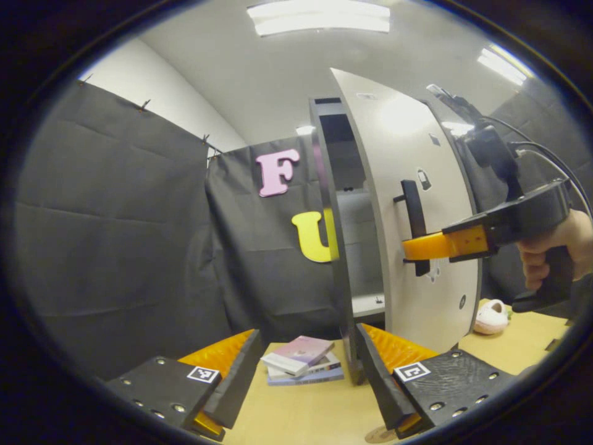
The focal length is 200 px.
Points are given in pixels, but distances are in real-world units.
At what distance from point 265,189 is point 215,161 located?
48.5 cm

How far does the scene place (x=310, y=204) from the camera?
1.146m

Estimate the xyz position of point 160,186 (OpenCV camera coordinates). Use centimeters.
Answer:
(-69.7, -20.7, 82.3)

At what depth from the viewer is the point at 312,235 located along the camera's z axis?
1088mm

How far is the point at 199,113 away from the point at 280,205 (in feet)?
5.486

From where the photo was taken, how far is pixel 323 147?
44.5cm

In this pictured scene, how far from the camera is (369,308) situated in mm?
427

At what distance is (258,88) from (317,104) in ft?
6.595

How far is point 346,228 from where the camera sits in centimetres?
71.7

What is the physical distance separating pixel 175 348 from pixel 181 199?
2.901 ft

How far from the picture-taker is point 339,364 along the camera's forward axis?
0.515m

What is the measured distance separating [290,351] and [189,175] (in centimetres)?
117.4

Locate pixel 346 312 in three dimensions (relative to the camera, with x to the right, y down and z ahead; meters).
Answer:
(0.116, 0.239, 0.408)

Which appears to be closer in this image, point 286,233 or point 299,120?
point 286,233

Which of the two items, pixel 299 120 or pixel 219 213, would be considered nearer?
pixel 219 213

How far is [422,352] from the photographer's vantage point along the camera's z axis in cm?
7.1

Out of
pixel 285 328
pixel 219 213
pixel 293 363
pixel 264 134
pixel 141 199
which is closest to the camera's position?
pixel 293 363

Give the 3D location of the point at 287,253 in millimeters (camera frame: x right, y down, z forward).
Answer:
(-50, 195, 1077)

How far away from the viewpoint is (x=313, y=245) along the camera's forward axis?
107.4 centimetres

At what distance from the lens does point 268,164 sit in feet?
4.040

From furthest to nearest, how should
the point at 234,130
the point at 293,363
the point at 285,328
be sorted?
1. the point at 234,130
2. the point at 285,328
3. the point at 293,363

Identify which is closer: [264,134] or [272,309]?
[272,309]

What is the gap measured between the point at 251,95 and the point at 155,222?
2.131 metres
